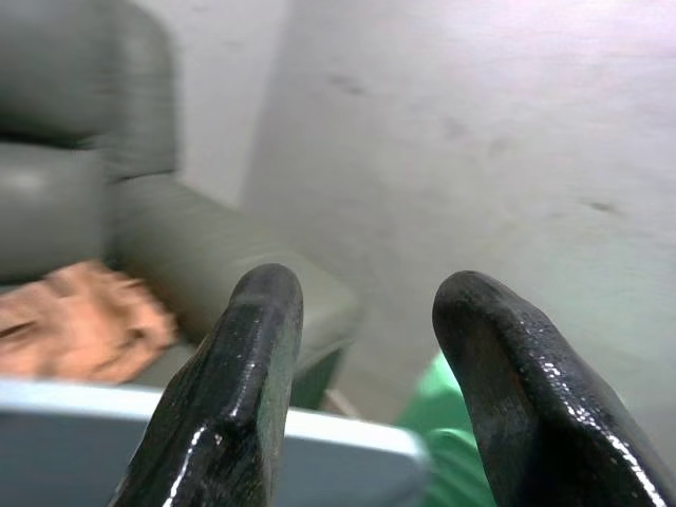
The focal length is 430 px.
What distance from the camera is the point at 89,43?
807 mm

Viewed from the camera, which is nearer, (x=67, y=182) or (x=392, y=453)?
(x=392, y=453)

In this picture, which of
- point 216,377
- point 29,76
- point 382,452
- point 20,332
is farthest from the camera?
point 29,76

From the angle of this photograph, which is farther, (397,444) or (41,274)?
(41,274)

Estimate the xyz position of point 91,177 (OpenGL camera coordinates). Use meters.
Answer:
(-0.493, 0.143, -0.832)

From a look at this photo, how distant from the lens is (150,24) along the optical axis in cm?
94.9

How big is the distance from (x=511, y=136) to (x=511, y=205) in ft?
0.445

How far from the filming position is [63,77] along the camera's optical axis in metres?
0.784

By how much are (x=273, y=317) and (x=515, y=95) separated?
899mm

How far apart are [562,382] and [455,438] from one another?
0.541 m

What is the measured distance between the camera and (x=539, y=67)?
81.1cm

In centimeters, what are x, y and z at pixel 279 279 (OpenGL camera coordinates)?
(-1.4, -0.6, -9.1)

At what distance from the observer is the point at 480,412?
0.078 meters

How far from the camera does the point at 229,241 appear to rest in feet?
2.593

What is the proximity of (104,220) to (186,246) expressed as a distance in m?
0.207

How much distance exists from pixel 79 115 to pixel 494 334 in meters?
0.942

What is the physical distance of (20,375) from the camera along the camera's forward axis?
0.528 meters

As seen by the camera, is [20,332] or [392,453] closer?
[392,453]

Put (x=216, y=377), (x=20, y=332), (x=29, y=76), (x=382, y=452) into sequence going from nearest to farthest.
1. (x=216, y=377)
2. (x=382, y=452)
3. (x=20, y=332)
4. (x=29, y=76)

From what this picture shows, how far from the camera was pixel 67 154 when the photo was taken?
2.664ft

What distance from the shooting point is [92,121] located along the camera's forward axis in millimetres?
825

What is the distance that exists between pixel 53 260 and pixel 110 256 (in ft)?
0.310

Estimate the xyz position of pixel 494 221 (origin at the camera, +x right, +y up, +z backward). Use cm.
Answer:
(30.9, 6.1, -87.6)
